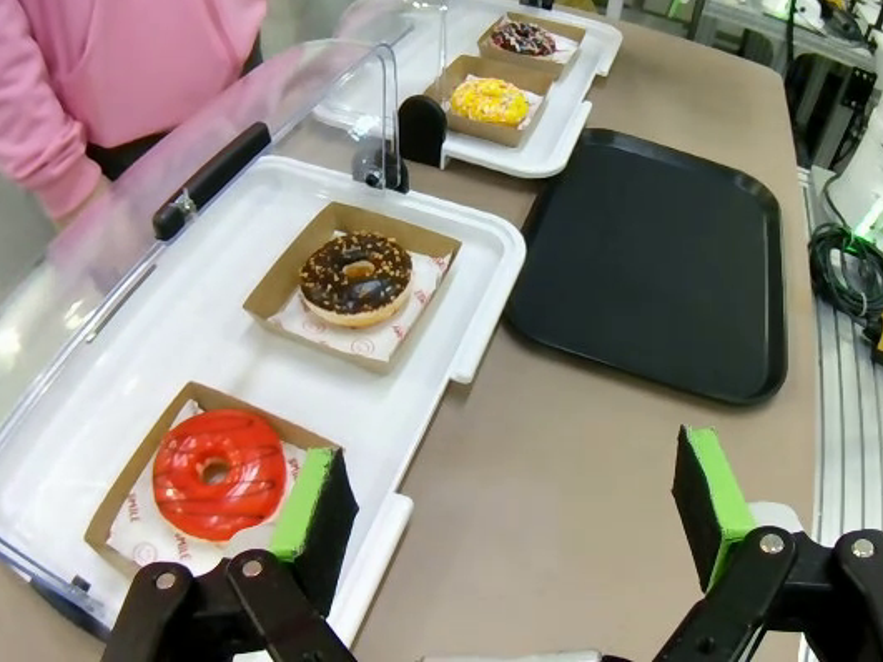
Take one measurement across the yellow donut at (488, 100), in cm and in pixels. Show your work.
True size ≈ 8.8 cm
Edge pixels: (453, 95), (527, 105)
Size in pixels = √((527 - 453)² + (105 - 95)²) = 75 px
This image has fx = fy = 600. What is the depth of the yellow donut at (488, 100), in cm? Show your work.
Distance from the camera = focal length × true size / size in pixels = 600 × 8.8 / 75 = 70.4 cm
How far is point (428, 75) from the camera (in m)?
0.784
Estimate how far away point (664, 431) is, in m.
0.443
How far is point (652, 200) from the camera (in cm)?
64.1
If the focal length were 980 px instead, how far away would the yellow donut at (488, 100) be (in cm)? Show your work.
Distance from the camera = focal length × true size / size in pixels = 980 × 8.8 / 75 = 115.0 cm
